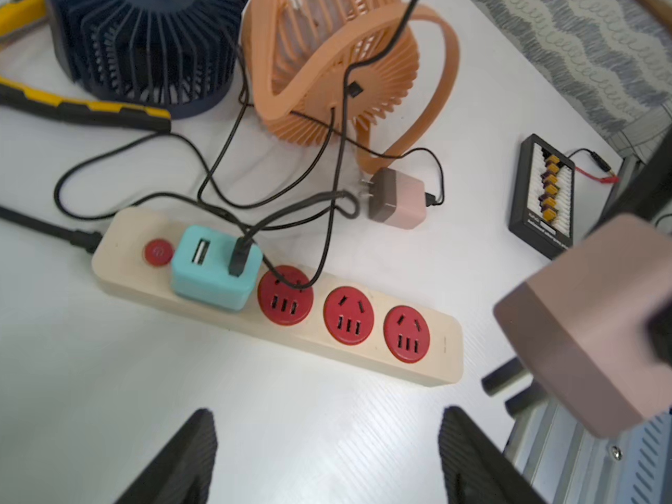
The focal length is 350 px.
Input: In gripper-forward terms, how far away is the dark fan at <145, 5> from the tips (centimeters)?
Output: 20.8 centimeters
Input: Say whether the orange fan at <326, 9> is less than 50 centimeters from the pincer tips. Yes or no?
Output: yes
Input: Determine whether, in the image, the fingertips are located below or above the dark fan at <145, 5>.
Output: below
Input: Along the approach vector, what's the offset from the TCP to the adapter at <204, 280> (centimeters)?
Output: 7.6 centimeters
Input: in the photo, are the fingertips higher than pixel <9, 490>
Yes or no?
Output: yes
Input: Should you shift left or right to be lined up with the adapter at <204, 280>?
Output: left
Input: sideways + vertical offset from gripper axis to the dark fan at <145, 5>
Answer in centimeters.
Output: left 12.1 centimeters / up 10.7 centimeters
